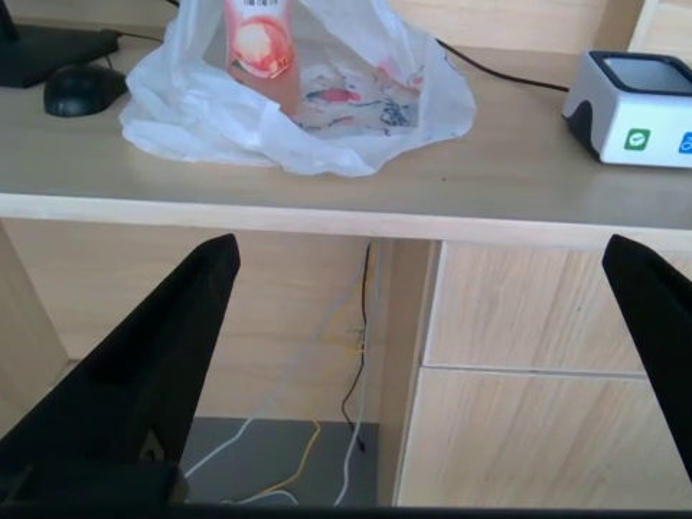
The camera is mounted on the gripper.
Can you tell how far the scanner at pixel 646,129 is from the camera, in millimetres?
Looking through the camera, the scanner at pixel 646,129 is about 365 mm away.
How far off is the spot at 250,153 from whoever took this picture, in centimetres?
From where the picture was taken, the spot at 250,153 is about 36.3 cm away.
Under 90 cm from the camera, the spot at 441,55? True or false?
true
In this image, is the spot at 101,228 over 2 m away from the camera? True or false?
false
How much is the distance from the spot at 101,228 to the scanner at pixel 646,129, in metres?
The 3D distance between the spot at 101,228 and the scanner at pixel 646,129 comes to 0.921 m.
